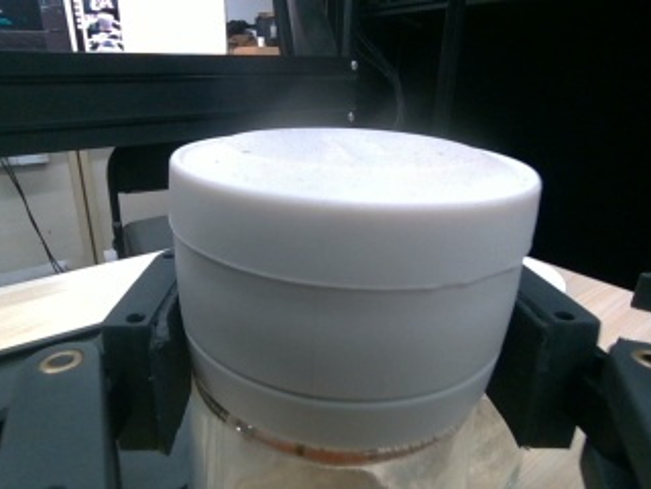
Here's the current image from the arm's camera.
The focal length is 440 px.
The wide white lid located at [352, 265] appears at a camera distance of 5.6 centimetres.
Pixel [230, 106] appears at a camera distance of 32.4 centimetres.
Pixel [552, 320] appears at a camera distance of 7.5 centimetres.
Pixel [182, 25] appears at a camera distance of 175.0 centimetres.
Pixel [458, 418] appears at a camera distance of 7.5 centimetres.
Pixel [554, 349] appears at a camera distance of 7.5 centimetres.
